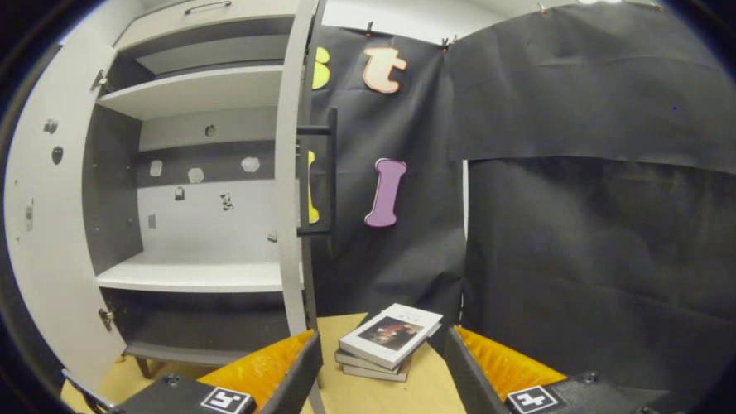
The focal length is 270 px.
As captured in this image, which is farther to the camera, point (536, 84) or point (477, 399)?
point (536, 84)

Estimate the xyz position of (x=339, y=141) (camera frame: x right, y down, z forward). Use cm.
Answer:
(-10.7, -28.5, 97.4)

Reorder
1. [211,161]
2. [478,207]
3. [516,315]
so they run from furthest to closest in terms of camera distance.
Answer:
[478,207] → [516,315] → [211,161]

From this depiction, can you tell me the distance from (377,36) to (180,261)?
128.0 centimetres

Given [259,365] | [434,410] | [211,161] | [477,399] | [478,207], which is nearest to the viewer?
[477,399]

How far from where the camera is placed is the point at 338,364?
0.622 meters

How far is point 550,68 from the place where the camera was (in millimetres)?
570

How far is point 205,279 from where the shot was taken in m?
0.457

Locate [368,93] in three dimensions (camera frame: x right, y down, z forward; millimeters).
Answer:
(-1, -530, 998)

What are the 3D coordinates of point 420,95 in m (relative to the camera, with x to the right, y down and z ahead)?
(0.223, -0.555, 1.042)

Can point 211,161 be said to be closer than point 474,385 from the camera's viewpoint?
No

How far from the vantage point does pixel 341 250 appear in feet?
3.295

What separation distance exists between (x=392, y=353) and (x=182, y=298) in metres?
0.626

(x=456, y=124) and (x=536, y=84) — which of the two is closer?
(x=536, y=84)

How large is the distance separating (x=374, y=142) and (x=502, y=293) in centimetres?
80.8

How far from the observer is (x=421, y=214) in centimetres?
107.5

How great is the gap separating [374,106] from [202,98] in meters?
0.695

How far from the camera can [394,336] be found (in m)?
0.607

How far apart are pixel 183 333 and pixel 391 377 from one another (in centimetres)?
56.3

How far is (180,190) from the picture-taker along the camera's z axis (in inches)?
22.88

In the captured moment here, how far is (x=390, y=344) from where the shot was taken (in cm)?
57.4

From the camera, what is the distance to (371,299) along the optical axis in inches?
41.41

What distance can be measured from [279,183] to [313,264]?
84.6 centimetres
